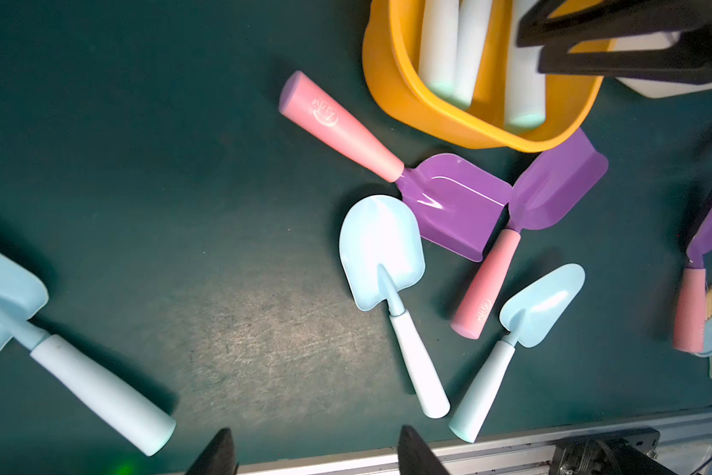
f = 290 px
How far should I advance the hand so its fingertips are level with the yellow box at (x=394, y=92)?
Around 5.8 inches forward.
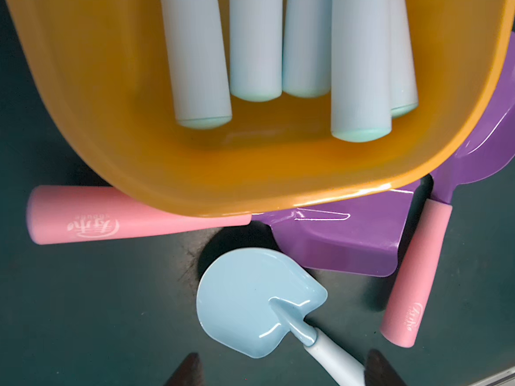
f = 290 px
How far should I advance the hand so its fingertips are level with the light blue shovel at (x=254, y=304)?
Around 3.1 inches forward.
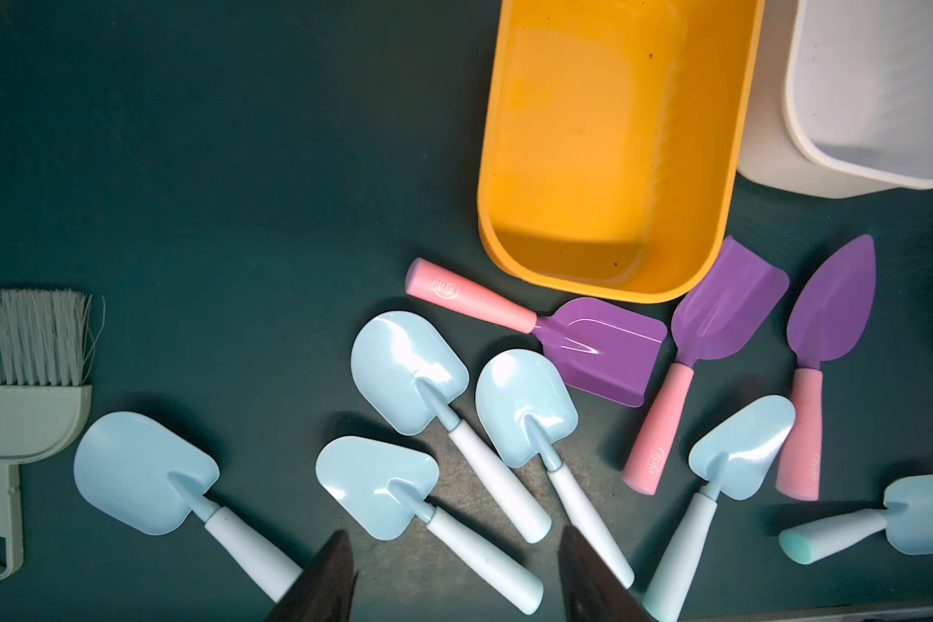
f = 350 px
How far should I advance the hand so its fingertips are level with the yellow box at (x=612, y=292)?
Around 5.8 inches forward.
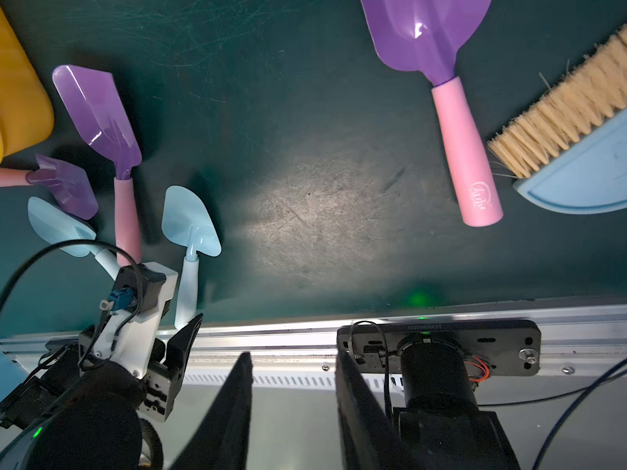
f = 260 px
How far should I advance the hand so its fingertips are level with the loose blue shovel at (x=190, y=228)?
Around 7.8 inches forward.
